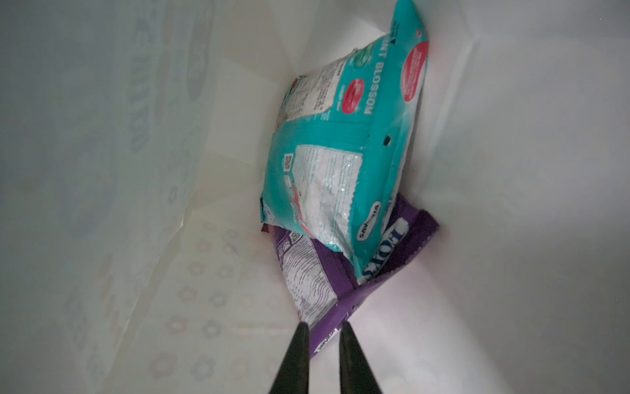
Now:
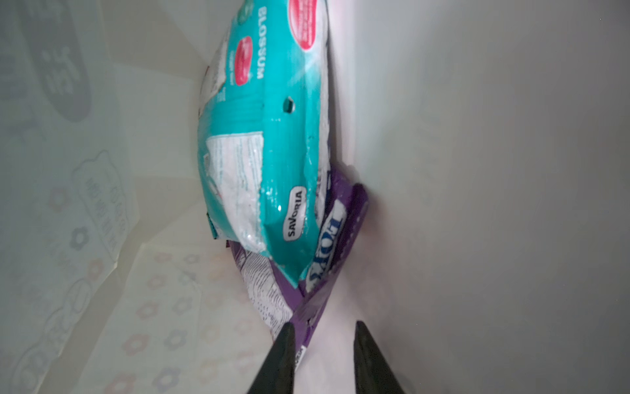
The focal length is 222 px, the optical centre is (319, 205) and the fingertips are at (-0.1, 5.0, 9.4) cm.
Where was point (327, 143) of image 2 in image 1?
[402, 172]
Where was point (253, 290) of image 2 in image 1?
[295, 273]
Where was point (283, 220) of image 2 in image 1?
[361, 224]
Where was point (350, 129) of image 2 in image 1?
[422, 165]
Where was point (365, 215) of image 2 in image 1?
[433, 235]
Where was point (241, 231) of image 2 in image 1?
[320, 224]
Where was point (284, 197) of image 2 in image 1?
[368, 207]
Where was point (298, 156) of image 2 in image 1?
[383, 178]
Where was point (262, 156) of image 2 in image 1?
[357, 173]
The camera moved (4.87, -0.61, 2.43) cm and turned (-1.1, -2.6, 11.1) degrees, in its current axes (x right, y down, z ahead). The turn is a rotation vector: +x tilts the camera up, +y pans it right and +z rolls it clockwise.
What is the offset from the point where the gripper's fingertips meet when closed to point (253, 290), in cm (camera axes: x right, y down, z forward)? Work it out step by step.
In image 1: (295, 273)
Lens distortion: small
Corrected for the turn = (295, 273) rotated by (1.1, 2.6, -11.1) degrees = (318, 271)
Parallax in x = 318 − 253 = 65 px
Pixels from centre = 318 − 319 = -1 px
Depth = (focal length × move right − pixels from centre × move ahead) / parallax = (222 × 4.87 − (-1) × 2.43) / 65 = (1081.14 − (-2.43)) / 65 = 1083.57 / 65 = 16.7 cm
Right of the camera ≈ -5.0 cm
Down from the camera ≈ 5.9 cm
Offset = (right, down, depth) − fingertips = (-5.0, 5.9, 16.7) − (-0.1, 5.0, 9.4) = (-4.9, 0.9, 7.3) cm
Would the fingertips close on that exact spot? no
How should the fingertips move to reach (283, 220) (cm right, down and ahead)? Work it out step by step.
In image 1: (361, 224)
Lens distortion: small
Corrected for the turn = (361, 224) rotated by (1.1, 2.6, -11.1) degrees = (374, 210)
Parallax in x = 374 − 283 = 91 px
Pixels from centre = 374 − 319 = 55 px
Depth = (focal length × move right − pixels from centre × move ahead) / parallax = (222 × 4.87 − 55 × 2.43) / 91 = (1081.14 − 133.65) / 91 = 947.49 / 91 = 10.4 cm
Right of the camera = (x − centre x) × depth / focal length = (283 − 319) × 10.4 / 222 = -1.7 cm
Down from the camera = (y − centre y) × depth / focal length = (220 − 205) × 10.4 / 222 = 0.7 cm
Offset = (right, down, depth) − fingertips = (-1.7, 0.7, 10.4) − (-0.1, 5.0, 9.4) = (-1.6, -4.3, 1.0) cm
Would the fingertips close on that exact spot? no
